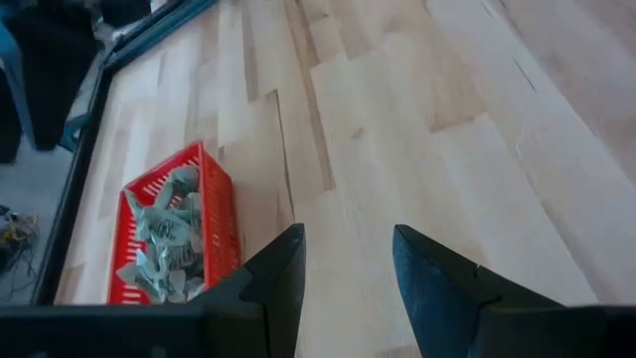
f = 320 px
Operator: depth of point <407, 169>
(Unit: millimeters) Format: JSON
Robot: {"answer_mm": 251}
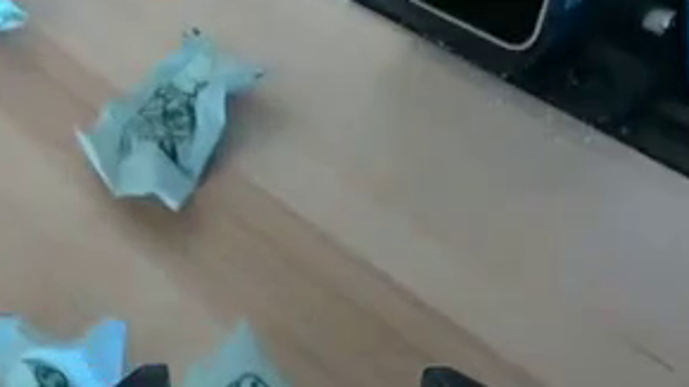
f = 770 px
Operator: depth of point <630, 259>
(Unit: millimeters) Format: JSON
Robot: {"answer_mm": 161}
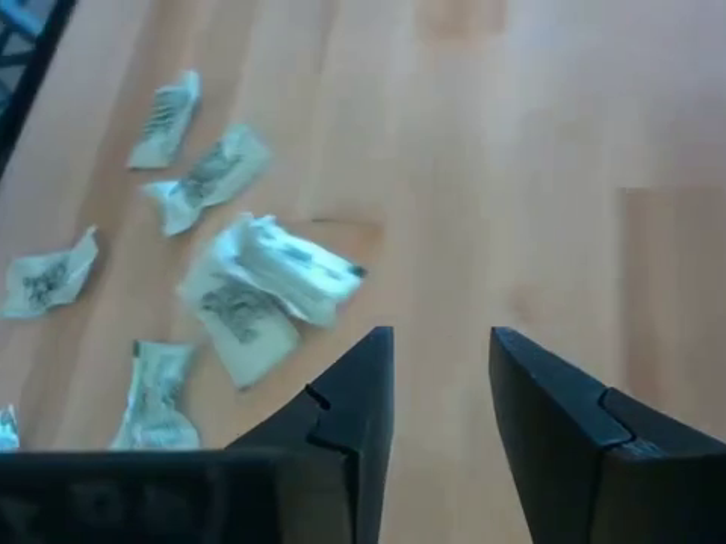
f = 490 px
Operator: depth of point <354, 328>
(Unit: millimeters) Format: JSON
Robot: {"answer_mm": 188}
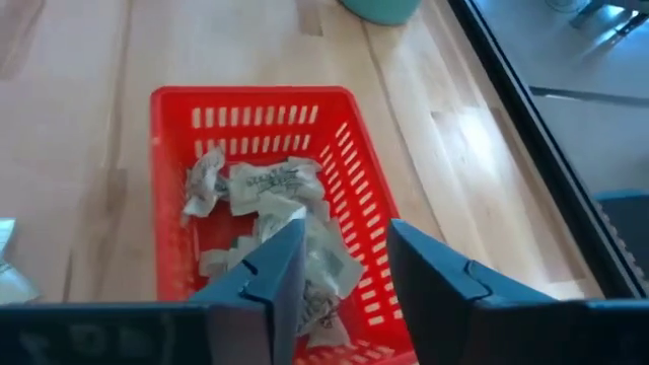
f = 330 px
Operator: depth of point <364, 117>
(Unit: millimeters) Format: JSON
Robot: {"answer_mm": 278}
